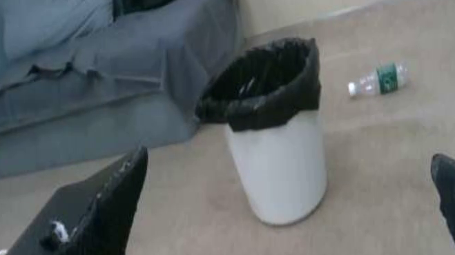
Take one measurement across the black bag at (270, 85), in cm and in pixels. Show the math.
Real size ≈ 24.6 cm
Edge pixels: (196, 109), (318, 71)
Size in pixels = √((318 - 196)² + (109 - 71)²) = 128 px
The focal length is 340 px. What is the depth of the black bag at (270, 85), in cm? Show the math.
Depth = focal length × real size / size in pixels = 340 × 24.6 / 128 = 65.3 cm
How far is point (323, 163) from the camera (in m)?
0.737
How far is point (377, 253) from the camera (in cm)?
62.6
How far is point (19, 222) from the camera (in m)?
1.203
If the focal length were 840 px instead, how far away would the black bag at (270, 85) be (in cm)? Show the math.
Depth = focal length × real size / size in pixels = 840 × 24.6 / 128 = 161.4 cm
